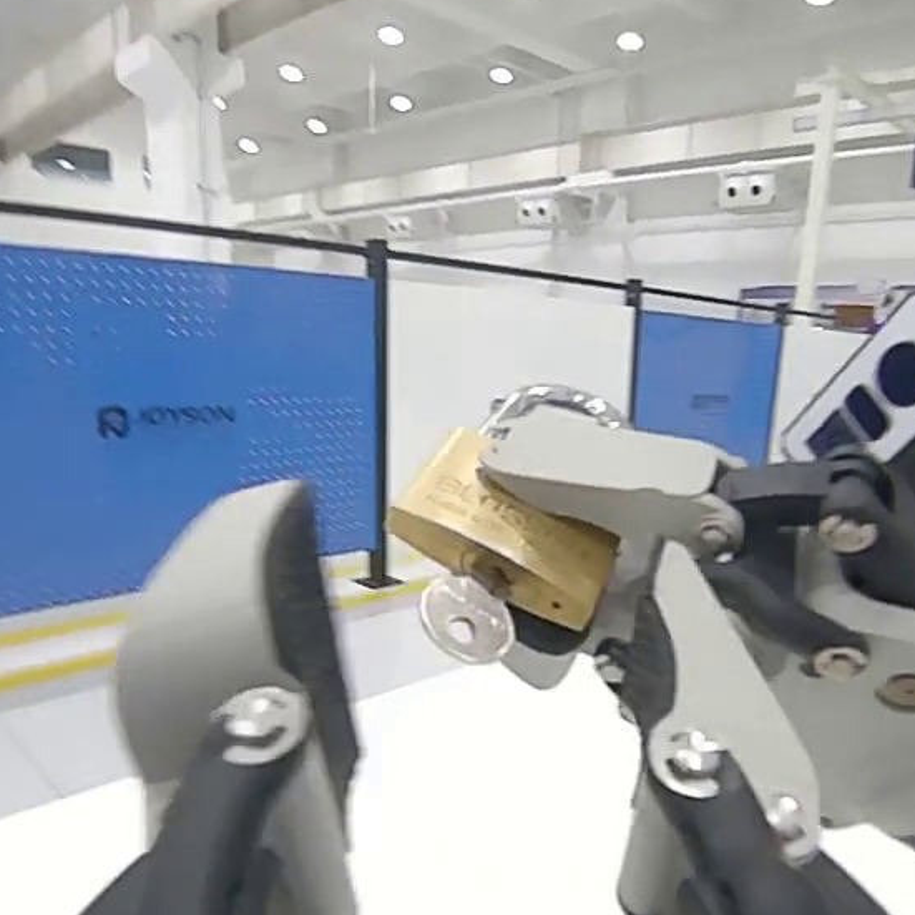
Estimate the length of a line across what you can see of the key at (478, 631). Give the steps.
Real size ≈ 2.1 cm
Edge pixels: (425, 592), (509, 653)
Apparent size = sqrt((509 - 425)^2 + (653 - 592)^2) = 104 px
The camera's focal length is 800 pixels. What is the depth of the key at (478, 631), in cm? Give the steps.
Depth = focal length * real size / apparent size = 800 * 2.1 / 104 = 16.2 cm
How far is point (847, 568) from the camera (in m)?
0.15
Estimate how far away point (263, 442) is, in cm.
240.2
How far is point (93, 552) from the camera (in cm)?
210.6
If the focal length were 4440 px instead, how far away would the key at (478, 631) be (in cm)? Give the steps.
Depth = focal length * real size / apparent size = 4440 * 2.1 / 104 = 89.7 cm
